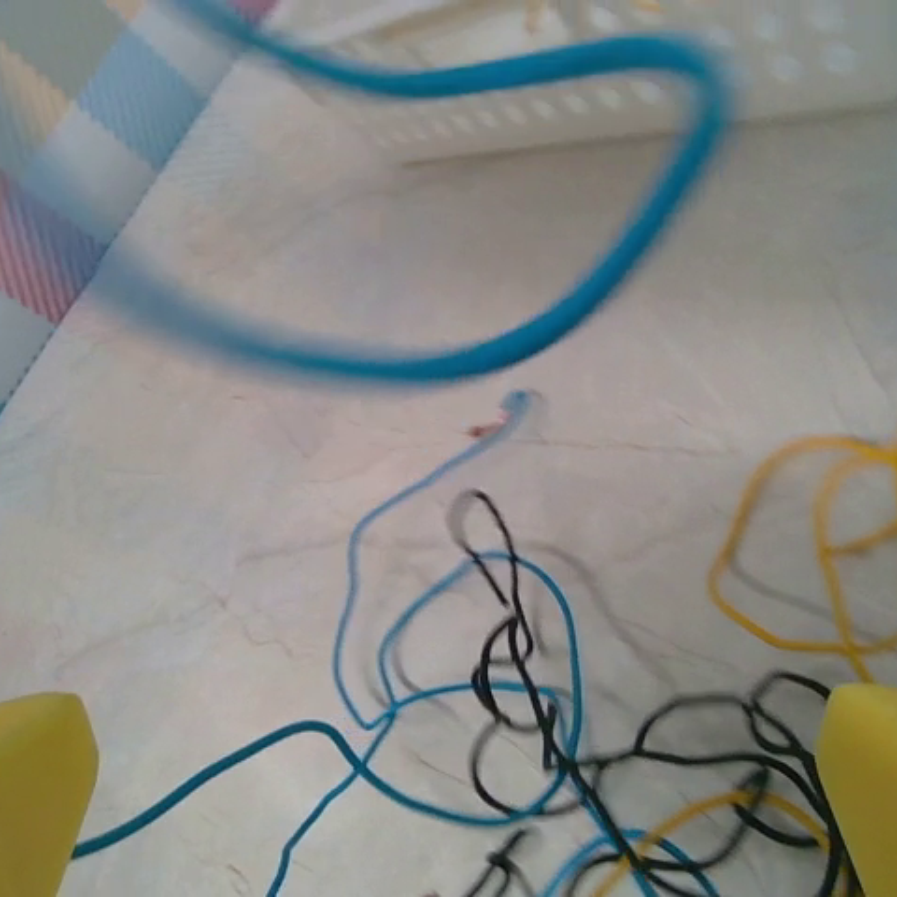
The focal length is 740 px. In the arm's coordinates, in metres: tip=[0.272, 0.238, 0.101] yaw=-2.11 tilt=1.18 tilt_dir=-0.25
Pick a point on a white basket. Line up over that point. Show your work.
White basket: pixel (806, 56)
Spot straight below the gripper: (702, 825)
Offset right in the image ~ 0.079 m
Offset up in the image ~ 0.176 m
Image right, in the arm's axes = (cos(yaw), sin(yaw)) = (cos(-2.11), sin(-2.11)) = (-0.513, -0.858)
Image up, in the arm's axes = (-sin(yaw), cos(yaw)) = (0.858, -0.513)
Move = offset right * image right + offset up * image up = 0.079 * (-0.513, -0.858) + 0.176 * (0.858, -0.513) = (0.110, -0.158) m
Target = tip + move = (0.272, 0.238) + (0.110, -0.158) = (0.382, 0.080) m
Distance to move = sqrt(0.110**2 + (-0.158)**2) = 0.193 m
Already lined up (within 0.02 m)? 0.193 >= 0.02, so no
